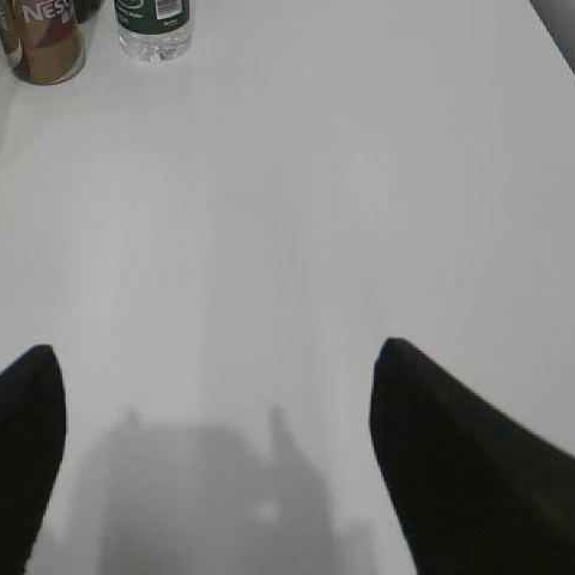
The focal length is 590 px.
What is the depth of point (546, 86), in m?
0.428
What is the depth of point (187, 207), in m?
0.359
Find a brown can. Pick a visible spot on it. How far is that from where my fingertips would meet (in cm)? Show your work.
Where the fingertips would meet: at (222, 389), depth ≈ 12.1 cm
Brown can: at (47, 36), depth ≈ 39.2 cm
Forward = object depth - fingertip depth = 39.2 - 12.1 = 27.1 cm
Right of the fingertips ≈ -11.8 cm
Down from the fingertips ≈ -17.7 cm
Total distance = sqrt(forward^2 + right^2 + down^2) = sqrt(27.1^2 + (-11.8)^2 + (-17.7)^2) = 34.5 cm
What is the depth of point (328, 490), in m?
0.270
